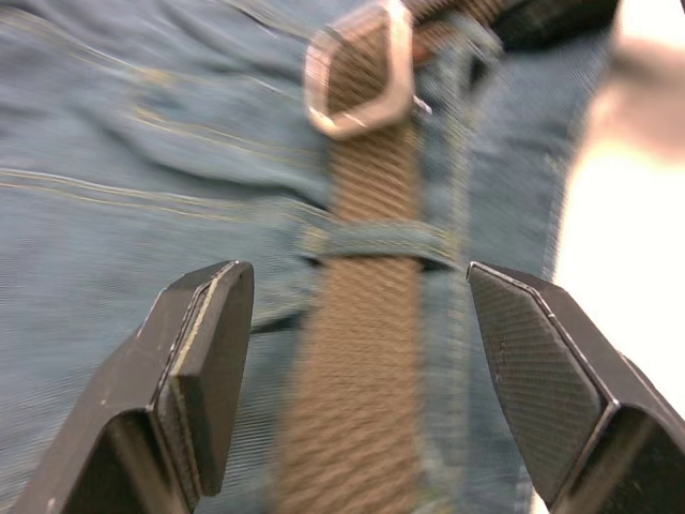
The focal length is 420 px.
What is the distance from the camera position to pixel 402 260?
150 millimetres

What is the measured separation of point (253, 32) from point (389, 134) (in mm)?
136

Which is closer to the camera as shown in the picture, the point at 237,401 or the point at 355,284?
the point at 237,401

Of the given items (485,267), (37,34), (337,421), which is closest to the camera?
(485,267)

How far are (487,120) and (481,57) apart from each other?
39 millimetres

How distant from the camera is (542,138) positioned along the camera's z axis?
0.611 ft

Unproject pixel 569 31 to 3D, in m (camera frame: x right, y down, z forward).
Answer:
(0.115, -0.113, 0.209)

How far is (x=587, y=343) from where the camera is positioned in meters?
0.06

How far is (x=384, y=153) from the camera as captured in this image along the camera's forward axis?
17.3 centimetres

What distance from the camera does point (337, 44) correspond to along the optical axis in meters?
0.18

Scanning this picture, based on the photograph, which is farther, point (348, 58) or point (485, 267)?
point (348, 58)

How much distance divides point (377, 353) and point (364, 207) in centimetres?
6.1

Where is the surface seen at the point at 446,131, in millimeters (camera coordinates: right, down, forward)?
(45, -53, 180)

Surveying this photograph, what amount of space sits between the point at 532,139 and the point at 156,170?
0.17 m

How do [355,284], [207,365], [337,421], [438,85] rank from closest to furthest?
[207,365], [337,421], [355,284], [438,85]

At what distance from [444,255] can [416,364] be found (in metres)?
0.04

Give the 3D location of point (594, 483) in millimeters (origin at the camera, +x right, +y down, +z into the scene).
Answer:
(37, 33, 60)

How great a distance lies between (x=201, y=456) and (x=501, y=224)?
137 millimetres

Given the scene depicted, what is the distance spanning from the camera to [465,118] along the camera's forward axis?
185mm

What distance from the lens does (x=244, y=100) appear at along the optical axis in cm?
21.7

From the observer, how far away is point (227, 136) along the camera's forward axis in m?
0.20

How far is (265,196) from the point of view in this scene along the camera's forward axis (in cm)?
18.5
